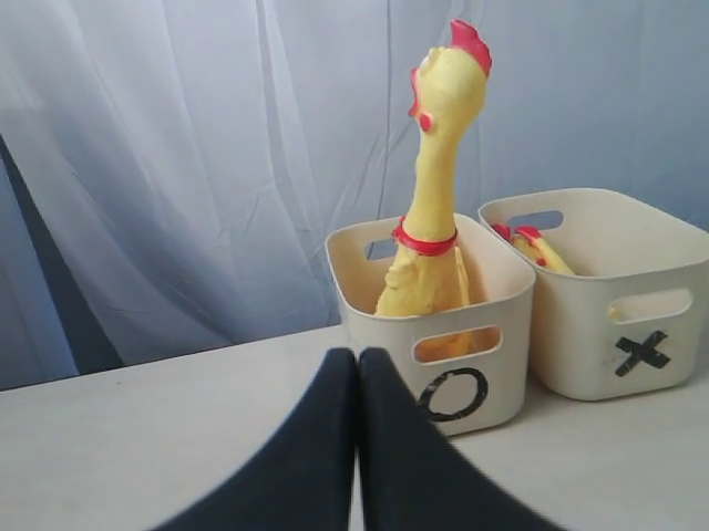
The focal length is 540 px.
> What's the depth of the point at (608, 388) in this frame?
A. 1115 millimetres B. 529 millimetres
B
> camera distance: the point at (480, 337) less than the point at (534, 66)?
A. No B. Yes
B
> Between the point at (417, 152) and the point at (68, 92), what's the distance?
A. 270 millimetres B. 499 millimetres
B
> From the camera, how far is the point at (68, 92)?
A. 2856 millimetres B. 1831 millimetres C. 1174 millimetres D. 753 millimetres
D
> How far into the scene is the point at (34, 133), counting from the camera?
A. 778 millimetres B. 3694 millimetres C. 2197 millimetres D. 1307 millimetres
A
